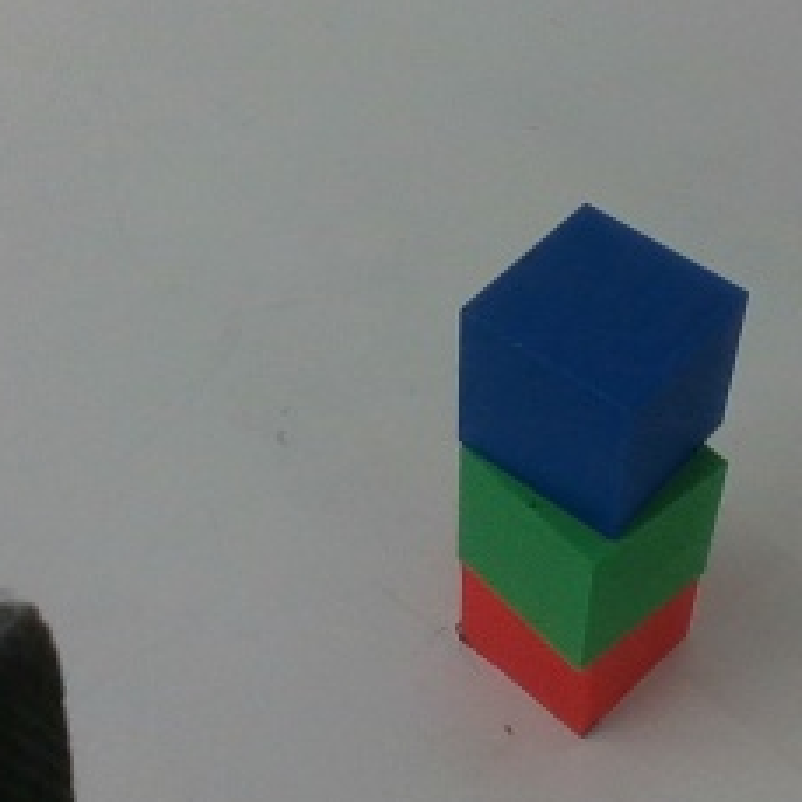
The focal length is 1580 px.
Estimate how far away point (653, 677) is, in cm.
47.5
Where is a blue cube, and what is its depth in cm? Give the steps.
Position in the image: (600, 327)
Opposite edges: (520, 476), (667, 250)
Apparent size = √((667 − 520)² + (476 − 250)²) = 270 px
Physical size ≈ 6.8 cm
Distance = focal length × physical size ÷ apparent size = 1580 × 6.8 ÷ 270 = 39.8 cm
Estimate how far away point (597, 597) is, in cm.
40.8
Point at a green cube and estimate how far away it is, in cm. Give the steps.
Position in the image: (579, 583)
Opposite edges: (464, 558), (705, 558)
Apparent size = 705 − 464 = 241 px
Physical size ≈ 6.7 cm
Distance = focal length × physical size ÷ apparent size = 1580 × 6.7 ÷ 241 = 43.9 cm
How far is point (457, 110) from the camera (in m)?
0.653
